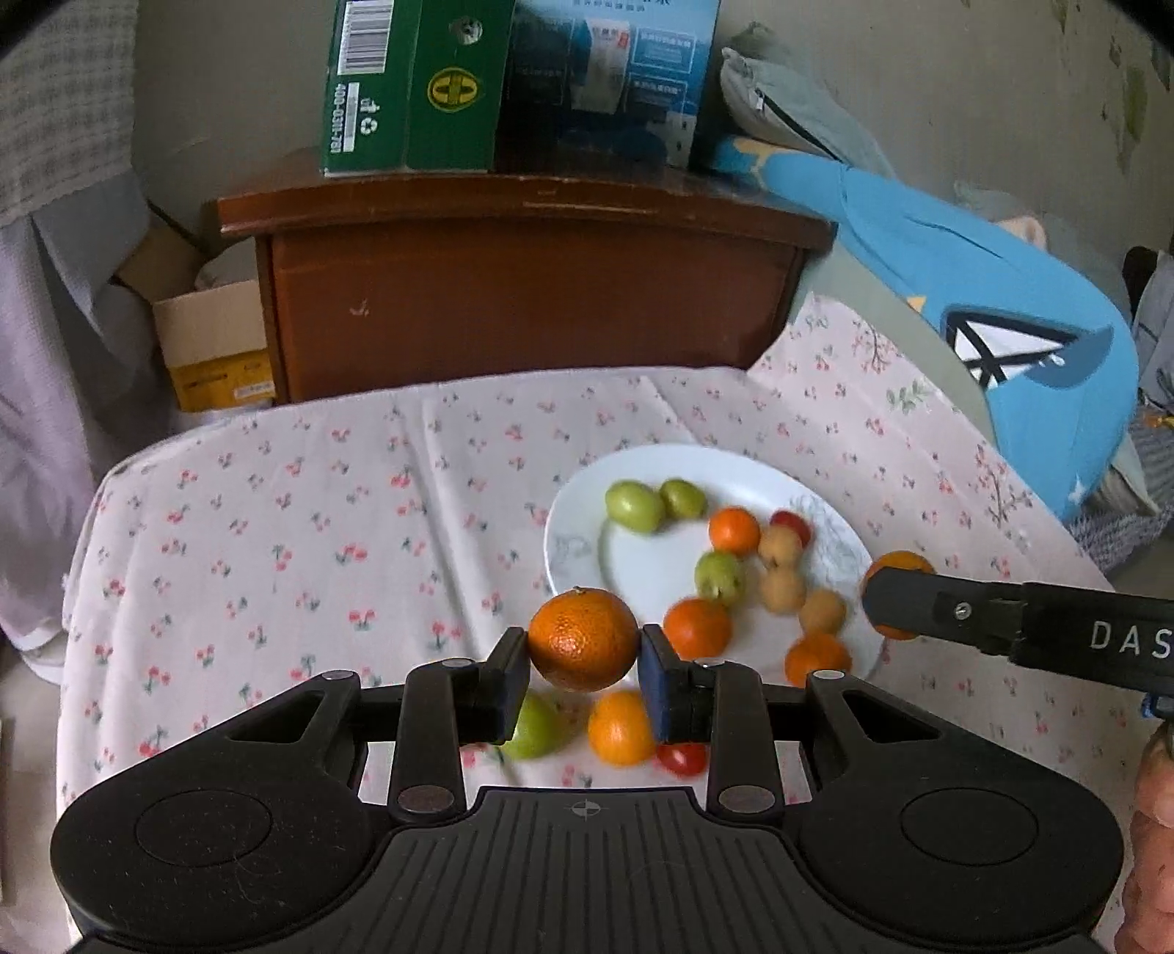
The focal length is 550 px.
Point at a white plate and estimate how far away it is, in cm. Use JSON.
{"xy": [588, 551], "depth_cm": 29.4}
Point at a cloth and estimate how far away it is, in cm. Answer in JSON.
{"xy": [368, 534], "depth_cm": 29.1}
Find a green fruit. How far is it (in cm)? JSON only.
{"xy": [633, 505], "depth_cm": 30.5}
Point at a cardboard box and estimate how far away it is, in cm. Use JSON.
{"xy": [417, 71], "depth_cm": 24.1}
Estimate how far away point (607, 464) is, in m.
0.344
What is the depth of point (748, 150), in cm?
50.2
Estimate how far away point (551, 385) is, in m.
0.425
